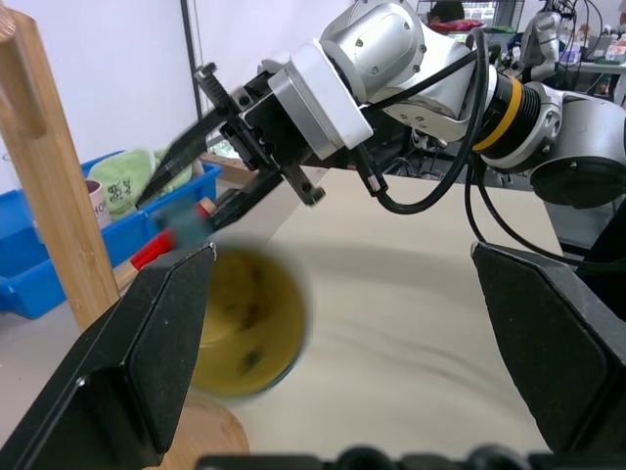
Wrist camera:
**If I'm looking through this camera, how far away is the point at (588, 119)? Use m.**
0.280

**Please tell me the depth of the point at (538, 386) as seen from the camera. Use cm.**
7.5

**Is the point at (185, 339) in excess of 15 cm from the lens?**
No.

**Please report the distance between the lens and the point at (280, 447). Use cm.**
30.9

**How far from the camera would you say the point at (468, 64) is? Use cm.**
25.7

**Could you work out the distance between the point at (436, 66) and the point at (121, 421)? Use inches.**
10.4

